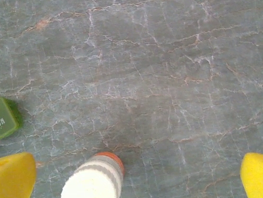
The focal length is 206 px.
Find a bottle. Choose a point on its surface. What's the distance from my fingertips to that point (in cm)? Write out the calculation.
Where the fingertips would meet: at (138, 163), depth ≈ 9.3 cm
Bottle: at (93, 187), depth ≈ 14.9 cm
Forward = object depth - fingertip depth = 14.9 - 9.3 = 5.6 cm
Right of the fingertips ≈ -3.3 cm
Down from the fingertips ≈ 3.9 cm
Distance = √(forward² + right² + down²) = √(5.6² + (-3.3)² + 3.9²) = 7.6 cm
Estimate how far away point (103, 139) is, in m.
0.23
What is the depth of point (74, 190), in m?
0.15
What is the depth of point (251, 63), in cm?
25.3
